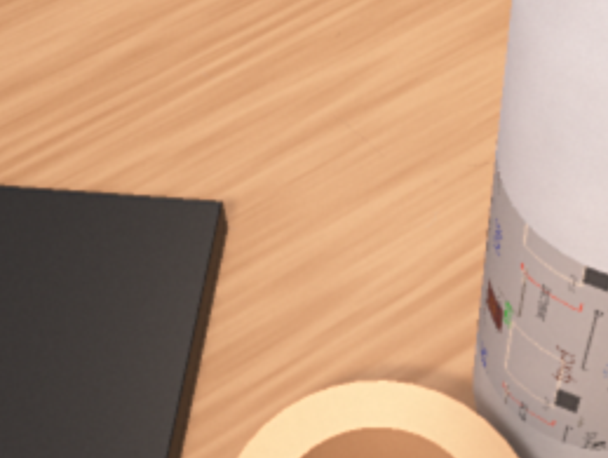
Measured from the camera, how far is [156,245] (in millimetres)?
507

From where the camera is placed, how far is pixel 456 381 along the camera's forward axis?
0.489m

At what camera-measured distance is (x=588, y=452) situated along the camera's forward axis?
1.411 feet

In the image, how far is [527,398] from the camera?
1.379 ft
